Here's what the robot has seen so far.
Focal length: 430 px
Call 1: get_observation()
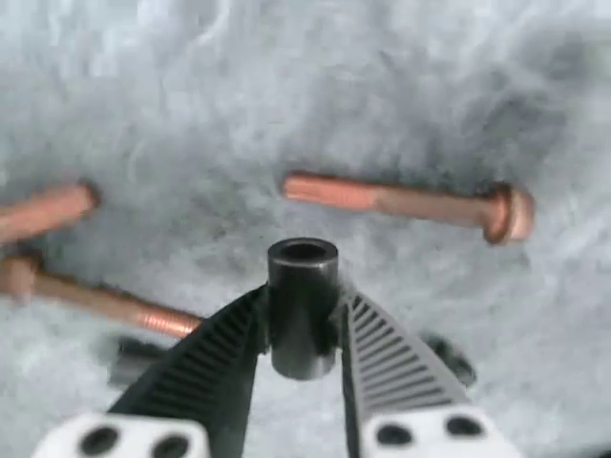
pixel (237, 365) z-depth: 98 millimeters.
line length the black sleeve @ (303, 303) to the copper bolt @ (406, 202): 45 millimeters.
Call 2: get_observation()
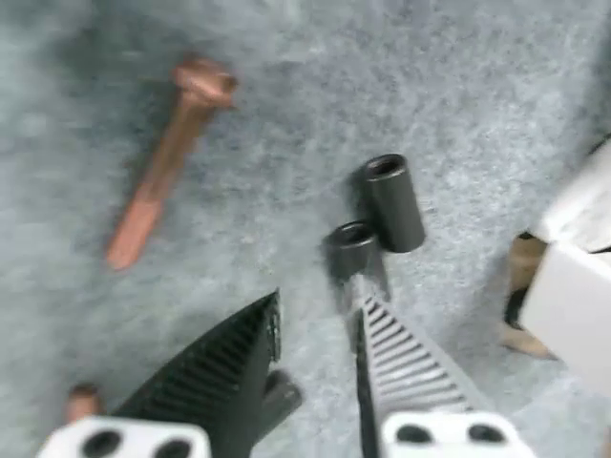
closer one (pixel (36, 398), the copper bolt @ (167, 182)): The copper bolt @ (167, 182).
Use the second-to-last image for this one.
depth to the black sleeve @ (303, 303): 114 millimeters.
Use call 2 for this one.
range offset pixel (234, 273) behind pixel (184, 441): 96 millimeters.
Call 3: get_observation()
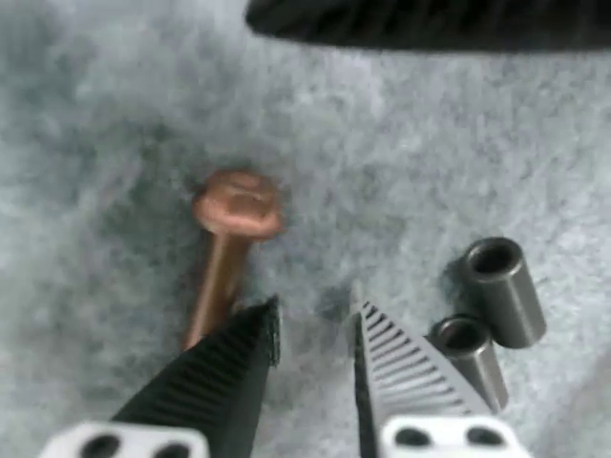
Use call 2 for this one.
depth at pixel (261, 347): 110 millimeters.
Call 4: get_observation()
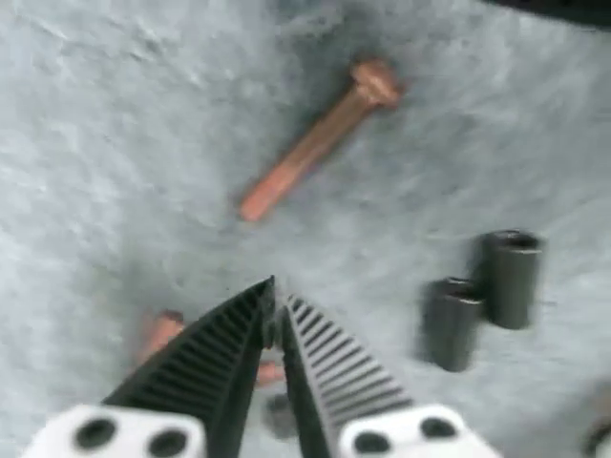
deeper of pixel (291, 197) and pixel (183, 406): Pixel (291, 197).
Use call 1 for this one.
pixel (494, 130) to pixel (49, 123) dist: 133 millimeters.
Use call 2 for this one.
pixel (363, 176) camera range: 161 millimeters.
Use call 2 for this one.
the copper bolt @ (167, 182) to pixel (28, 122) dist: 42 millimeters.
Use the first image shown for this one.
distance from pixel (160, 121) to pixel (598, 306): 167 millimeters.
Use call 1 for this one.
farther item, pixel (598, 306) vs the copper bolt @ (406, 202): Pixel (598, 306).
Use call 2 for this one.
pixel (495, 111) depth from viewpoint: 163 millimeters.
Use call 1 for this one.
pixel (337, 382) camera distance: 186 millimeters.
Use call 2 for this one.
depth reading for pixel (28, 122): 127 millimeters.
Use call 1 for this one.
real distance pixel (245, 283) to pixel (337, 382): 64 millimeters.
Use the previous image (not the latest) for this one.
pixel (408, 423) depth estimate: 75 millimeters.
